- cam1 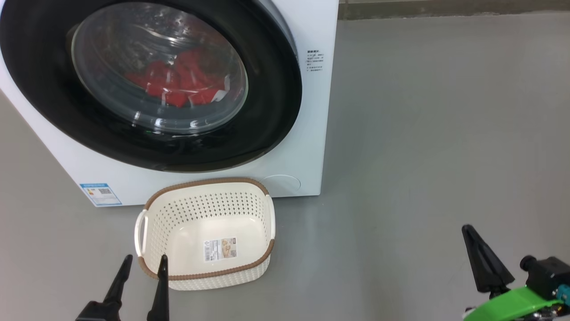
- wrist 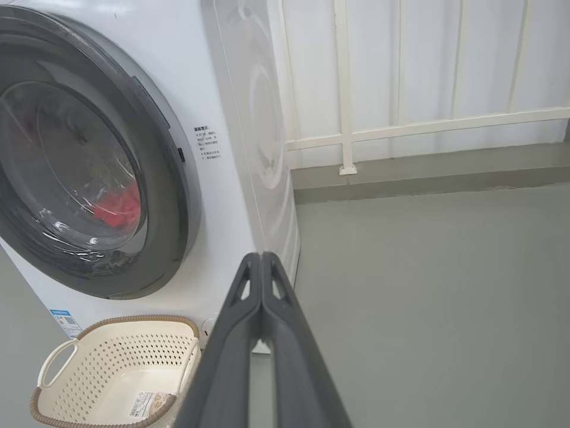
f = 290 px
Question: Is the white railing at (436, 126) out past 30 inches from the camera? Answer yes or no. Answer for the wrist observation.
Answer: yes

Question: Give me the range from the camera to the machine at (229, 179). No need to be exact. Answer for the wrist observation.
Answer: 16 inches

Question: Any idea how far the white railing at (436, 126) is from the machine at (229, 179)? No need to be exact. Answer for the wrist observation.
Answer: 39 inches

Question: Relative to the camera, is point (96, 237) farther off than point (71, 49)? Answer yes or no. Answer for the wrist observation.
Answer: yes

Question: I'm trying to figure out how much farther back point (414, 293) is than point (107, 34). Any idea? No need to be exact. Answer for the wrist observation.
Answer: 15 inches

